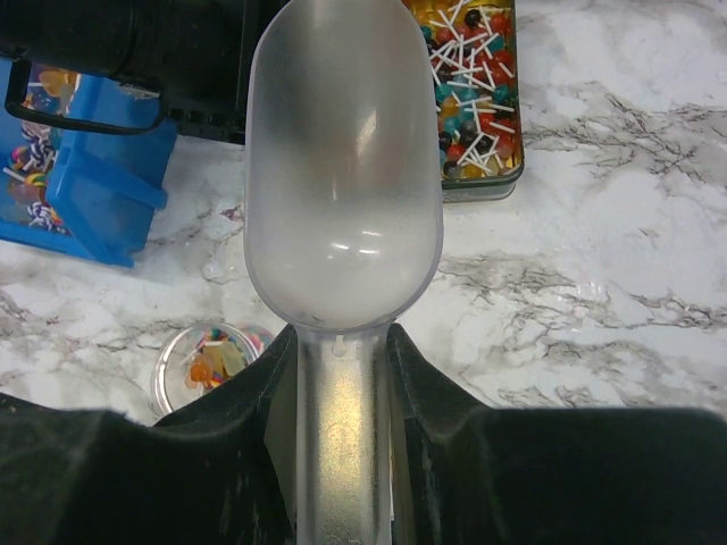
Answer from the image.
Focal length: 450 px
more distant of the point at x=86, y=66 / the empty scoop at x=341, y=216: The point at x=86, y=66
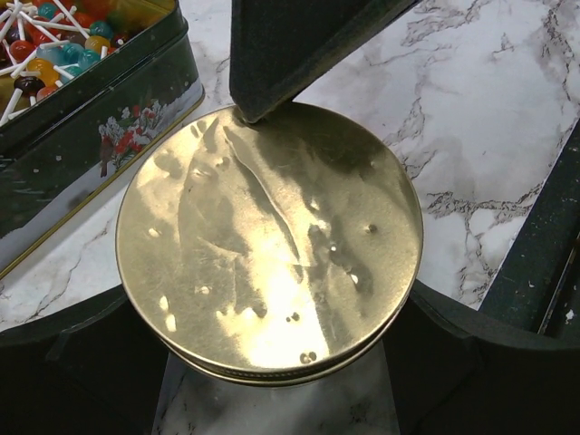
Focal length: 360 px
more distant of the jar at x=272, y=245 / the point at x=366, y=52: The point at x=366, y=52
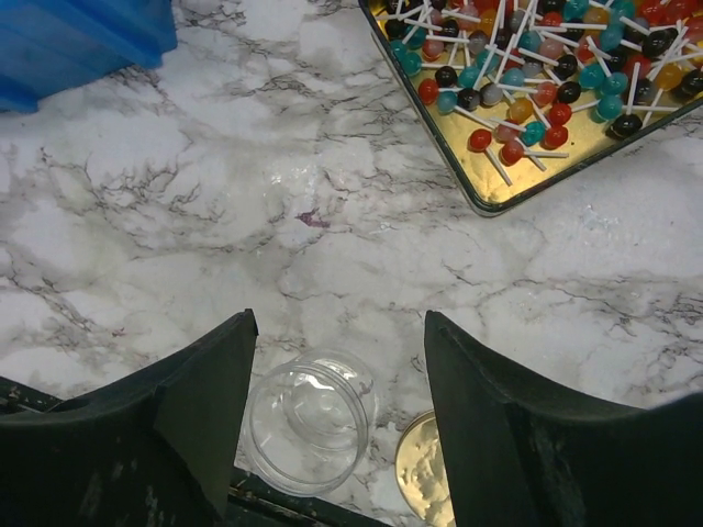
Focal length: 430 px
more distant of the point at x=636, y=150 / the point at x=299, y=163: The point at x=299, y=163
